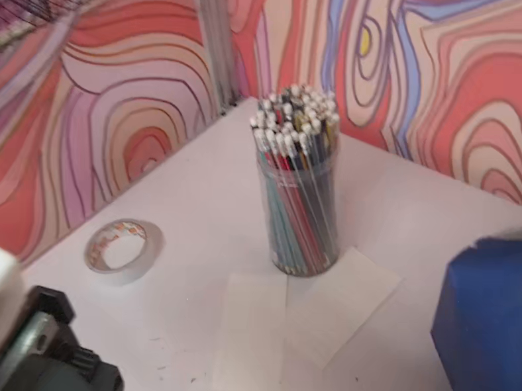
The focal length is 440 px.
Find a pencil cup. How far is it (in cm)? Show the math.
Position in the image: (299, 202)
Opposite edges: (267, 215), (335, 213)
Apparent size = √((335 - 267)² + (215 - 213)²) = 68 px
Real size ≈ 7.2 cm
Depth = focal length · real size / apparent size = 440 · 7.2 / 68 = 46.6 cm
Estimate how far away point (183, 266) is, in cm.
57.3
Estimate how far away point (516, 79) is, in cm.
48.5
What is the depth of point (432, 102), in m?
0.565
